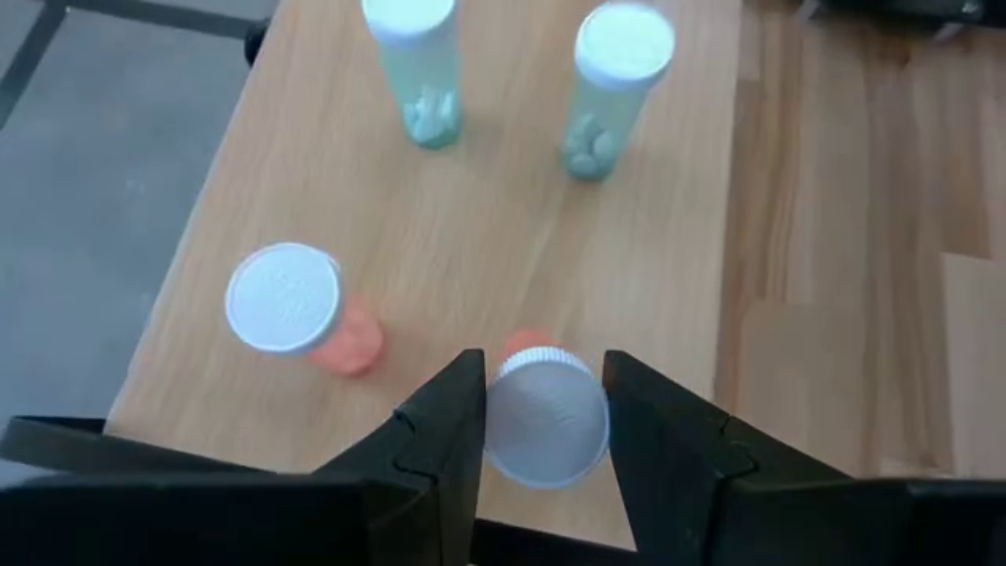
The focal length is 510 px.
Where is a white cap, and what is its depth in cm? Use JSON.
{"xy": [296, 308], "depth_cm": 11.3}
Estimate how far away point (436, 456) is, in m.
0.062
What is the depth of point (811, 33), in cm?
38.6
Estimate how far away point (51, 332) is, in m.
1.117
